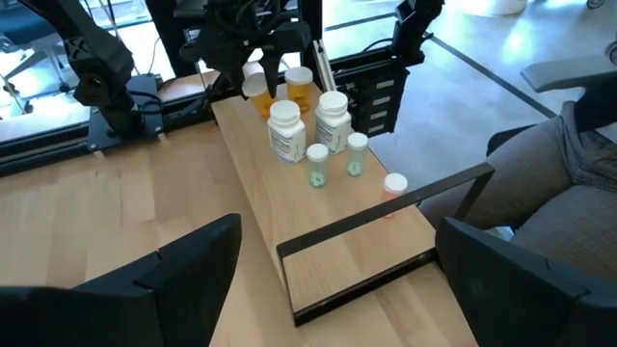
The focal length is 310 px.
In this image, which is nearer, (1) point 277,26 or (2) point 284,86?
(1) point 277,26

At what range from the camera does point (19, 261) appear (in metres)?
0.416

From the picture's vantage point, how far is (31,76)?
2263 millimetres

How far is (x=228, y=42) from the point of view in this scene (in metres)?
0.387

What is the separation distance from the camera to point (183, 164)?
52.9cm

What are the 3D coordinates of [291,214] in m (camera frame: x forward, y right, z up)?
(0.404, -0.025, -0.049)

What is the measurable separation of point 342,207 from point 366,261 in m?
0.080

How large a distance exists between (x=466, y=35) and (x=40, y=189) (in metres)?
2.879

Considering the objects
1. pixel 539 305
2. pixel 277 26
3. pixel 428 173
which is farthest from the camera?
pixel 428 173

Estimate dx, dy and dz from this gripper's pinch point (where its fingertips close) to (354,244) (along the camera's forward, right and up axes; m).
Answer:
(0.264, 0.041, -0.062)

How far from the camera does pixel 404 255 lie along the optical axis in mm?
362

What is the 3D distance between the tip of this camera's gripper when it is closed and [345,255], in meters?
0.267

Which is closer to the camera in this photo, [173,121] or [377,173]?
[377,173]

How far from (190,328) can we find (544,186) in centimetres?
72.0

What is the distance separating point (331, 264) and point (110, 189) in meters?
0.380

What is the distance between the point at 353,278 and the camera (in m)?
0.346

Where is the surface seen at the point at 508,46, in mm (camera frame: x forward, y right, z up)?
(2374, 1518, 1000)

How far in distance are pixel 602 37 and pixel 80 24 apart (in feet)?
11.180

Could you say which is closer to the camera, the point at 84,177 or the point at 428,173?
the point at 84,177

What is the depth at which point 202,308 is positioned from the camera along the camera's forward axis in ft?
0.255

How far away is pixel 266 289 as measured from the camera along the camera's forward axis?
15.17 inches

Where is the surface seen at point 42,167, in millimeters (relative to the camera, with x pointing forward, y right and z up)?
(532, -463, 16)

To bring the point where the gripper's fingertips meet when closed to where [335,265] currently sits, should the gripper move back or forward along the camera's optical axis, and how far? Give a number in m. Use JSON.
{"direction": "forward", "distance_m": 0.247}

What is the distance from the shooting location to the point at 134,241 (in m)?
0.433

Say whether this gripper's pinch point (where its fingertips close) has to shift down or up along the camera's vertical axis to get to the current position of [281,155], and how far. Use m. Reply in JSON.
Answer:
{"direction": "up", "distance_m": 0.050}

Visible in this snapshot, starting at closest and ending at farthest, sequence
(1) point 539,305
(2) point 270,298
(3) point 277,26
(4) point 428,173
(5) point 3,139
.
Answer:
(1) point 539,305 → (2) point 270,298 → (3) point 277,26 → (5) point 3,139 → (4) point 428,173

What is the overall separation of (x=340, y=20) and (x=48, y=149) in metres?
2.601
